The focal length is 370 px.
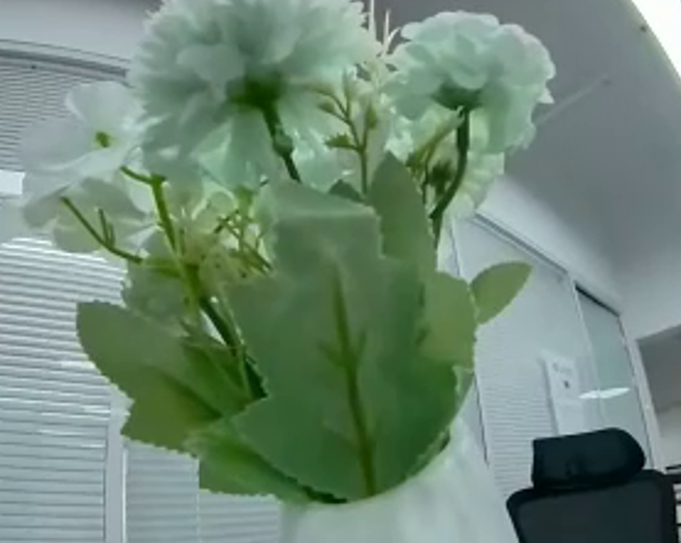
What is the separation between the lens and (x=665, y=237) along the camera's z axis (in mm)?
2494

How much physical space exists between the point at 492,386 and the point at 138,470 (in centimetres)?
116.5

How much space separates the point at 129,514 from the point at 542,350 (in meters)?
1.70

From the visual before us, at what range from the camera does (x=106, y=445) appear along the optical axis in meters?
0.64

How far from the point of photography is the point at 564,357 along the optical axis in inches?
64.71

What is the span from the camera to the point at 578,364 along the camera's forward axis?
1.70 metres

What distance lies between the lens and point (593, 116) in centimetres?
244.4

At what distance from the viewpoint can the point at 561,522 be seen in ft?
2.29

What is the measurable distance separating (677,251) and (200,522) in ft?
11.56

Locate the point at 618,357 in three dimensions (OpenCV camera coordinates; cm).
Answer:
(191.7, 47.9, 210.5)

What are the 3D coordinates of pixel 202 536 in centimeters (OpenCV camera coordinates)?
(-31.0, 51.8, 62.0)

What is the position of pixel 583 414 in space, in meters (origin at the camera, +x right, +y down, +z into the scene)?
(1.229, 0.653, 1.521)

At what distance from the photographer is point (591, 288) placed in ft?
7.39

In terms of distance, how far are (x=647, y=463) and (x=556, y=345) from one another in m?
1.33

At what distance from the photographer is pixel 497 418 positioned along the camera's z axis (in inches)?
46.51

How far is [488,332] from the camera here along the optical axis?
139.3cm

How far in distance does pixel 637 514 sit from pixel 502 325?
0.93 meters
